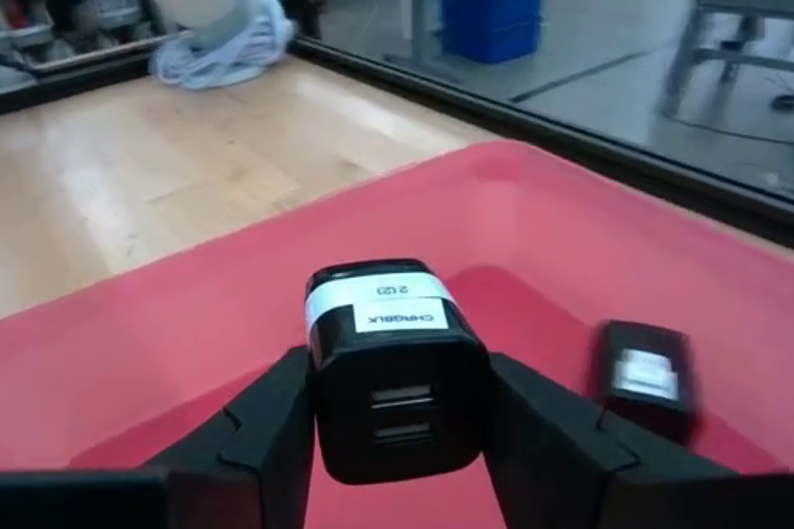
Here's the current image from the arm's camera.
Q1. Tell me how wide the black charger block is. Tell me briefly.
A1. The black charger block: about 3.1 cm.

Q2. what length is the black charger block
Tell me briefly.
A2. Looks like 4.6 cm.

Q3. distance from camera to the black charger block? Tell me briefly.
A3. The camera is 8.9 cm from the black charger block.

